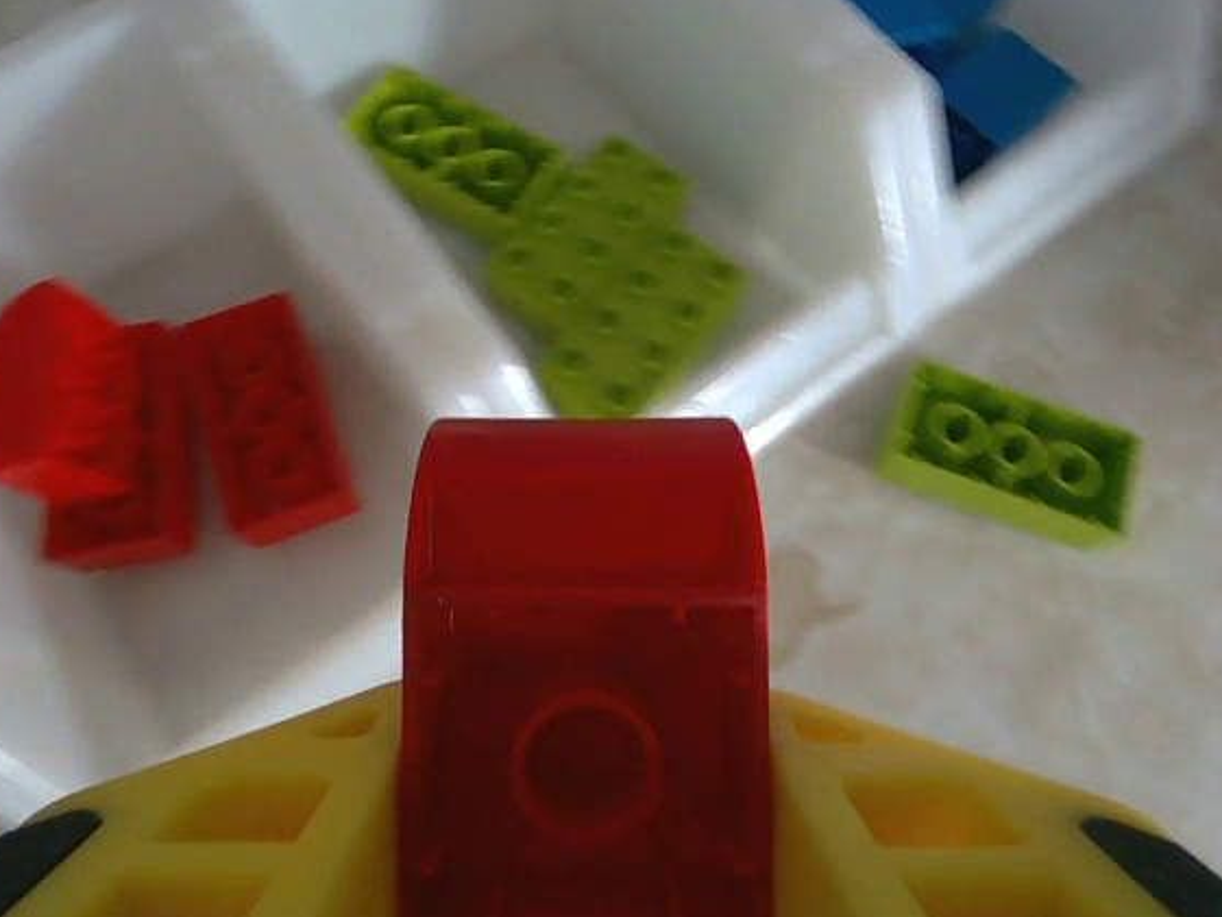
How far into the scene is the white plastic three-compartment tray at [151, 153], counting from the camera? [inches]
9.2 inches
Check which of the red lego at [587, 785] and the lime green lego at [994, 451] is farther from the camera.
the lime green lego
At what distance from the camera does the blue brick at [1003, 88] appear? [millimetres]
261 millimetres
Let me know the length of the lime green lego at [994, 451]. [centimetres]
6.4 centimetres
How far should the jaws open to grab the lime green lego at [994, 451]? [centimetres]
3.4 centimetres
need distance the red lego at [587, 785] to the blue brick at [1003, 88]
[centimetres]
26.2 centimetres
